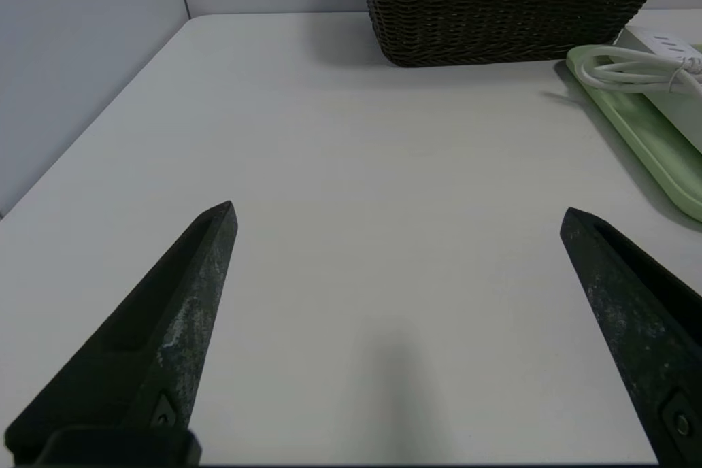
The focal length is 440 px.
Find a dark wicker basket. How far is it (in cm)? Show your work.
Position in the image: (444, 23)
Edge pixels: (373, 25), (624, 25)
Apparent span = 624 - 373 = 251 px
Actual span: about 24.1 cm
Depth = focal length * actual span / apparent span = 440 * 24.1 / 251 = 42.2 cm
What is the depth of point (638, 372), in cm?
8.8
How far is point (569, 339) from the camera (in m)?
0.204
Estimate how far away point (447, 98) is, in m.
0.384
